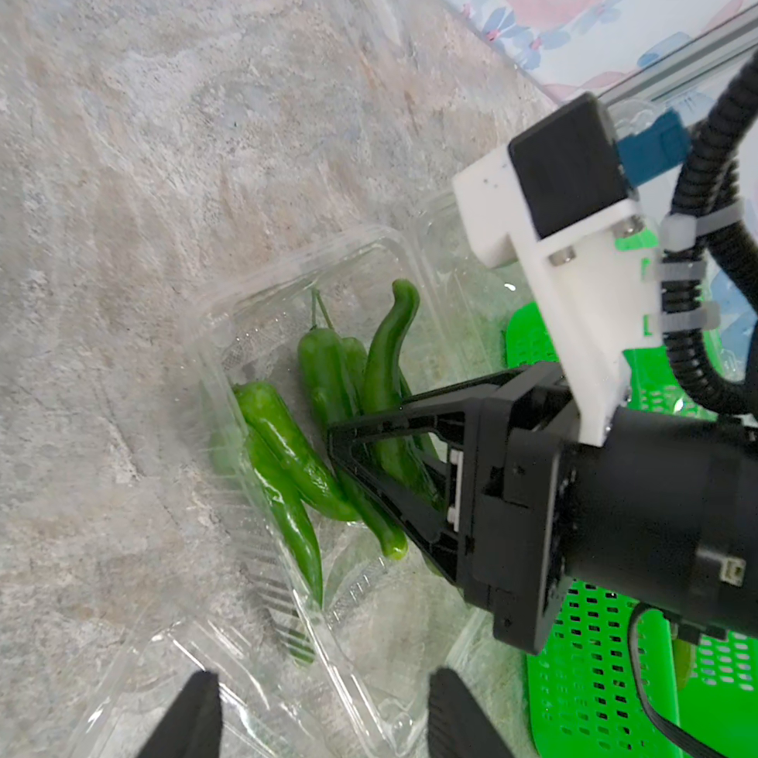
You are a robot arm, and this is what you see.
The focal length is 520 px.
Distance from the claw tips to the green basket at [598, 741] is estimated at 285 mm.
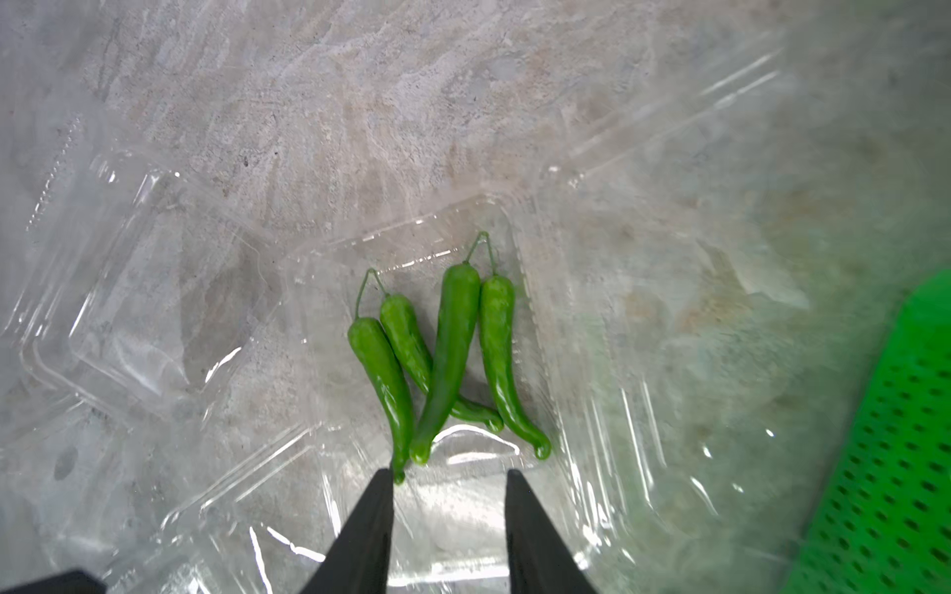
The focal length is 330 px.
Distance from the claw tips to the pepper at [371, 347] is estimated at 122 mm.
